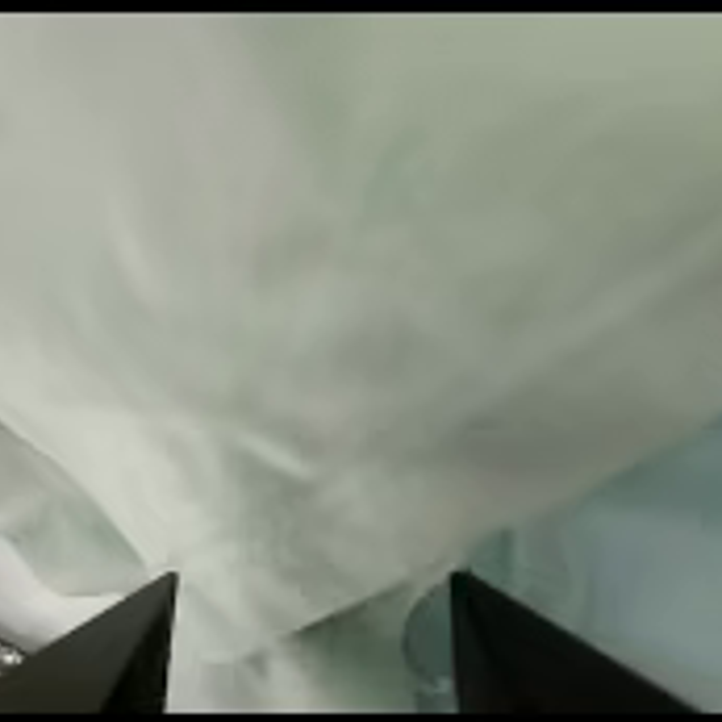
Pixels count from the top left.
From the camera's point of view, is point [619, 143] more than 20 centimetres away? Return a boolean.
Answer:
false
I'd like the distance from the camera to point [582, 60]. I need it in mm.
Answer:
around 123 millimetres
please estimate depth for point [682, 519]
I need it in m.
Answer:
around 0.147 metres
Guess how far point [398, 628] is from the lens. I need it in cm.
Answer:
around 19.9 centimetres
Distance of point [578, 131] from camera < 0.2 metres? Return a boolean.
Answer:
true
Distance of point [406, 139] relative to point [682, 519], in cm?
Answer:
around 7.0 centimetres
